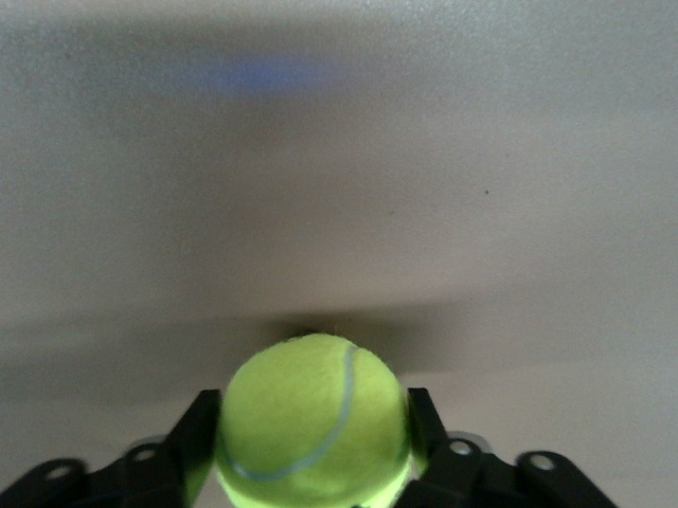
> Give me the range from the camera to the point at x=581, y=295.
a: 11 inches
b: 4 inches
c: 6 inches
c
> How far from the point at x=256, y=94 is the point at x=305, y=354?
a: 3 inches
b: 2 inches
a
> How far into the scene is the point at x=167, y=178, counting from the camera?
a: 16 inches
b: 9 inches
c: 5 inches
c
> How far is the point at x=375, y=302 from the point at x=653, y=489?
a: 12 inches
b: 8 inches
b
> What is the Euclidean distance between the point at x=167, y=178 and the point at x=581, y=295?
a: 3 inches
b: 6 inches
b
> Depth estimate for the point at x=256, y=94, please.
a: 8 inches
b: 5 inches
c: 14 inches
b
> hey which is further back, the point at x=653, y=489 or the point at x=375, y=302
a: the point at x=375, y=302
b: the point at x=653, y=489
b
